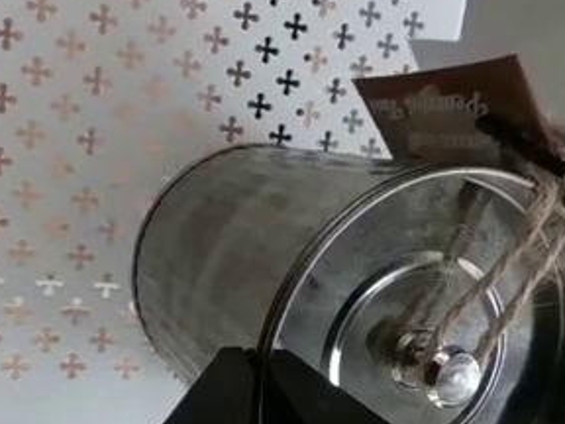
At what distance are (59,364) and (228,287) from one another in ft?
0.226

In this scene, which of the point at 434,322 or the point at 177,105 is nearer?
the point at 434,322

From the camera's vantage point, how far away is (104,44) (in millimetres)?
164

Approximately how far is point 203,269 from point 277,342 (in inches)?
1.37

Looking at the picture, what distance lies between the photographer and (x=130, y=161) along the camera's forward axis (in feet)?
0.559

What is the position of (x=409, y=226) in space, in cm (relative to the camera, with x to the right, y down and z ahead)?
(2.4, 0.3, 12.7)

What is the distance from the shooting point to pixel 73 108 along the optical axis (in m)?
0.162

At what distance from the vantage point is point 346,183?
0.420 ft

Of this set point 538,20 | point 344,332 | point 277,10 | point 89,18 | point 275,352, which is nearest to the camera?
point 275,352

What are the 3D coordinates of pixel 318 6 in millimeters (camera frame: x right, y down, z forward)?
(9, -58, 189)

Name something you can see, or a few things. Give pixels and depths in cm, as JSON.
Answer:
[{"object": "twine tag", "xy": [460, 110], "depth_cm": 12.8}]

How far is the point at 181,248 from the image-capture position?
15.6 cm

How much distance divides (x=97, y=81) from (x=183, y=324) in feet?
0.220

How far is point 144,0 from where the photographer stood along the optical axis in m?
0.167

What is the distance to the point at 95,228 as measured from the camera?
16.8cm

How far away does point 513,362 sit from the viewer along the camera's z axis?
143 millimetres

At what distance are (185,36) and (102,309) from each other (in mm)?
77

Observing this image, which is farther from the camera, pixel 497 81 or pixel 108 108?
pixel 108 108
